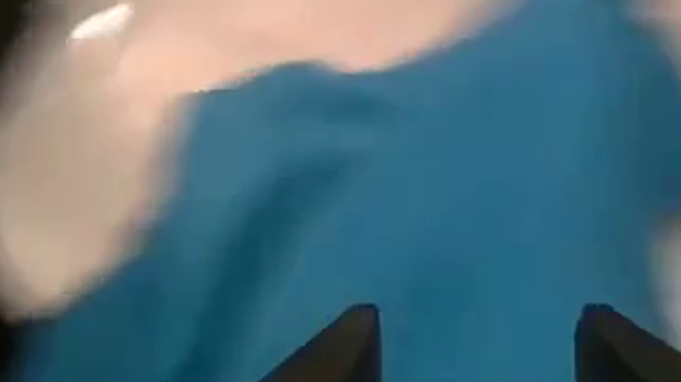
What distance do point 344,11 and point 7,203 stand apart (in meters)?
0.190

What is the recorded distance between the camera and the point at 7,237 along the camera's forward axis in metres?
0.343

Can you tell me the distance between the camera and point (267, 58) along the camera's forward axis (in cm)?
31.7

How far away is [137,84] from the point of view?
348 mm

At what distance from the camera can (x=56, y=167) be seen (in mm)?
349

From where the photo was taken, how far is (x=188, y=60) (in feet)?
1.114

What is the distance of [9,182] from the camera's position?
360 mm

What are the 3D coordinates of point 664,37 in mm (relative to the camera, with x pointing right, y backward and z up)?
(111, -229, 53)

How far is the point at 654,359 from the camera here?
0.263 feet

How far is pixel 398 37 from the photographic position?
0.941ft

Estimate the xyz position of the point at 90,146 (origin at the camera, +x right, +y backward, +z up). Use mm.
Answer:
(-118, -345, 21)

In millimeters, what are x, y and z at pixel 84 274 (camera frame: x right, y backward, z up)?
(-110, -311, -36)

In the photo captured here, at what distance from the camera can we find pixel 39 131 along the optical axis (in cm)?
36.6
